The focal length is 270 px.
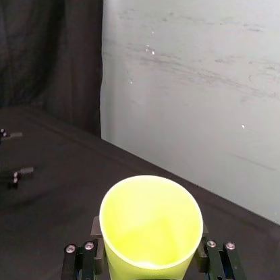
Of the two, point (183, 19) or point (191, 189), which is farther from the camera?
point (183, 19)

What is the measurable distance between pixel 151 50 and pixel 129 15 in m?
0.134

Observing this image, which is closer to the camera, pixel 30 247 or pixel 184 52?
pixel 30 247

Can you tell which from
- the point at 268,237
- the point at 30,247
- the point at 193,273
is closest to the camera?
the point at 193,273

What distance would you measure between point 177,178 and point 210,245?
15.57 inches

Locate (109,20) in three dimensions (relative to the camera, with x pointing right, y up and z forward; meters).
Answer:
(-0.102, 0.400, 0.890)

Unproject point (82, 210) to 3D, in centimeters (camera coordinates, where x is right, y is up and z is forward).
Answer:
(-9.8, -12.1, 44.9)

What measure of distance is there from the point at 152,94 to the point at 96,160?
365 mm

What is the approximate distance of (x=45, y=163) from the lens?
0.566m

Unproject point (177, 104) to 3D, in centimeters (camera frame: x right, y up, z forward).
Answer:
(11.3, 10.7, 82.0)

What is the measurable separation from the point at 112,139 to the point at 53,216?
663 mm

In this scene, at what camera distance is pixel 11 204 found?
45.1cm

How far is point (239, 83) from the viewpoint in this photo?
2.217ft

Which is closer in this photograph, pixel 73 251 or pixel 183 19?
pixel 73 251

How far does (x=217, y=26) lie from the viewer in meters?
0.665

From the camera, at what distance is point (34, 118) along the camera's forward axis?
0.769 metres

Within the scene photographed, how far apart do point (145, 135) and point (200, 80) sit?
295 millimetres

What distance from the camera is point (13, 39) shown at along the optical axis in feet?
2.436

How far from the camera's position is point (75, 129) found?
2.360ft

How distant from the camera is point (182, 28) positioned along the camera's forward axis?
28.66 inches

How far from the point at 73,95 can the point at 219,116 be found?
0.494 metres

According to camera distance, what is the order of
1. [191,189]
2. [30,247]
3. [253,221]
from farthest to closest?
1. [191,189]
2. [253,221]
3. [30,247]

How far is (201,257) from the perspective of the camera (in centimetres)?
15.3
